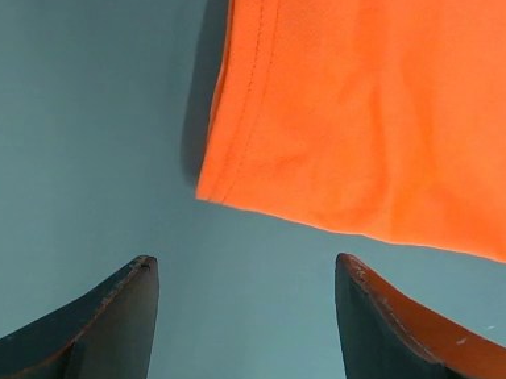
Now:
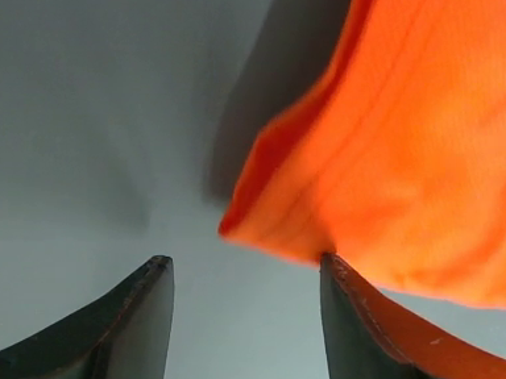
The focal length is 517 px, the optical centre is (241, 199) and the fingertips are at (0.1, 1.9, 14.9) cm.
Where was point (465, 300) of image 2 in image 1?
[380, 236]
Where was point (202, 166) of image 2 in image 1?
[177, 151]
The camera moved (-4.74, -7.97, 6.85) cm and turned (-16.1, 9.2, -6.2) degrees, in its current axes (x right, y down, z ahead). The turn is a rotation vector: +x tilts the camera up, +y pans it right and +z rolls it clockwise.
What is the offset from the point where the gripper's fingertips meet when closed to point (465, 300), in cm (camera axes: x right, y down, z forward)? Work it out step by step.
In image 1: (380, 236)
Lens distortion: small
With the camera's turn undone = (380, 236) rotated by (16.1, -9.2, 6.2) degrees = (298, 100)
Shift in y = 100 - 300 = -200 px
Pixels from centre = 100 - 199 = -99 px
Depth = (focal length · move down - pixels from centre · move ahead) / shift = (517 · (-7.97) - (-99) · 6.85) / (-200) = (-4120.49 - (-678.15)) / (-200) = -3442.34 / (-200) = 17.2 cm
Right of the camera = (x - centre x) · depth / focal length = (465 - 241) · 17.2 / 517 = 7.5 cm
Down from the camera = (y - centre y) · depth / focal length = (300 - 199) · 17.2 / 517 = 3.4 cm
From the fingertips = (right, down, depth) - fingertips = (7.5, 3.4, 17.2) - (0.1, 1.9, 14.9) = (7.4, 1.5, 2.3) cm
Between the fingers? no
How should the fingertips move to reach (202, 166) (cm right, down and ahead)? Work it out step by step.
In image 1: (177, 151)
Lens distortion: small
With the camera's turn undone = (177, 151) rotated by (16.1, -9.2, 6.2) degrees = (97, -21)
Shift in y = -21 - 166 = -187 px
Pixels from centre = -21 - 199 = -220 px
Depth = (focal length · move down - pixels from centre · move ahead) / shift = (517 · (-7.97) - (-220) · 6.85) / (-187) = (-4120.49 - (-1507)) / (-187) = -2613.49 / (-187) = 14.0 cm
Right of the camera = (x - centre x) · depth / focal length = (202 - 241) · 14.0 / 517 = -1.1 cm
Down from the camera = (y - centre y) · depth / focal length = (166 - 199) · 14.0 / 517 = -0.9 cm
From the fingertips = (right, down, depth) - fingertips = (-1.1, -0.9, 14.0) - (0.1, 1.9, 14.9) = (-1.2, -2.8, -0.9) cm
Between the fingers? no
